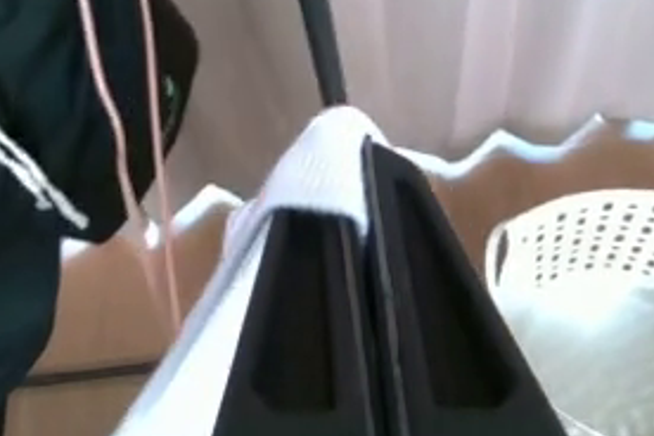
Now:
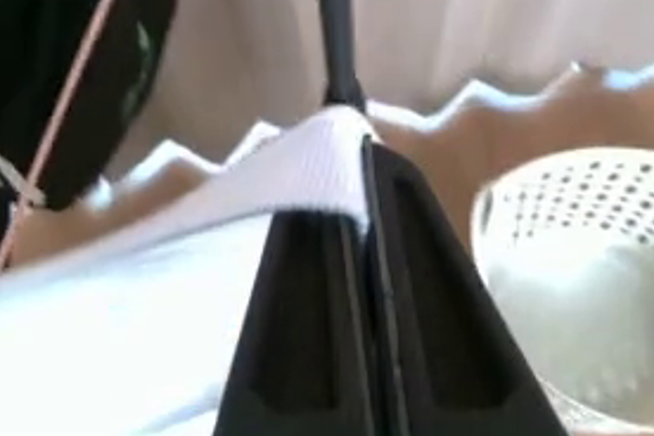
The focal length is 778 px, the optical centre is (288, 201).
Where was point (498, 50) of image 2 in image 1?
[519, 102]
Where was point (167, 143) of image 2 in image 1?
[209, 187]
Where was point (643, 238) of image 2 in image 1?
out of view
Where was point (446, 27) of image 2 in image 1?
[465, 80]
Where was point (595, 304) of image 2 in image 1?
[621, 343]
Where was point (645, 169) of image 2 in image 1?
out of view
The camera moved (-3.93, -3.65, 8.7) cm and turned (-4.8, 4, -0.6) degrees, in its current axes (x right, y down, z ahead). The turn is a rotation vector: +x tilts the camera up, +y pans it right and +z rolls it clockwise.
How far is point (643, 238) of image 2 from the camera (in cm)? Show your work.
In image 1: out of view, so can't triangulate
Depth by eye ~ 125.8 cm
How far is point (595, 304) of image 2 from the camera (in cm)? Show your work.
In image 1: (621, 343)
Lens distortion: small
Without the rotation = (621, 343) rotated by (4.8, -4, 0.6) degrees = (554, 277)
Parallax in x = 554 - 595 = -41 px
Pixels from centre = 554 - 288 = 266 px
Depth = (focal length * move right - pixels from centre * move ahead) / parallax = (778 * (-3.93) - 266 * 8.7) / (-41) = (-3057.54 - 2314.2) / (-41) = -5371.74 / (-41) = 131.0 cm
